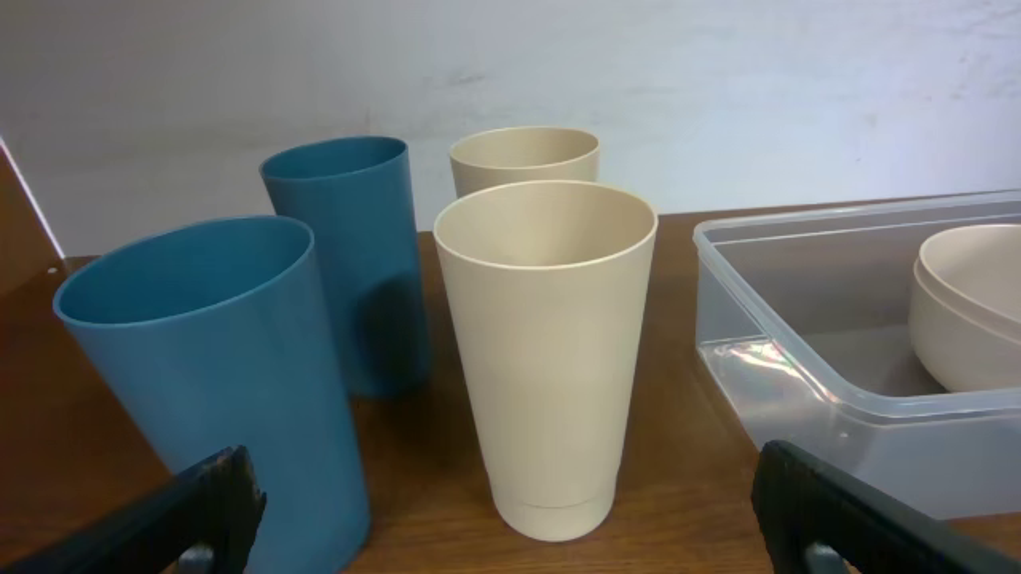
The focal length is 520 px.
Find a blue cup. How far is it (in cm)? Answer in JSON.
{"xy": [339, 180], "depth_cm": 28.2}
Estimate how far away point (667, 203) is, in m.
0.62
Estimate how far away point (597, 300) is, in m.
0.18
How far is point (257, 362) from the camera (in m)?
0.18
